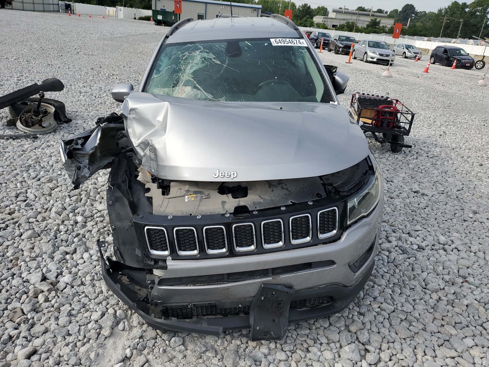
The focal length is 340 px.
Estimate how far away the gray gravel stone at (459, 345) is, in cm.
235.0
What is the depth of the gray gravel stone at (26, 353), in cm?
218.6
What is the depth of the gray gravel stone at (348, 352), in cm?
226.0
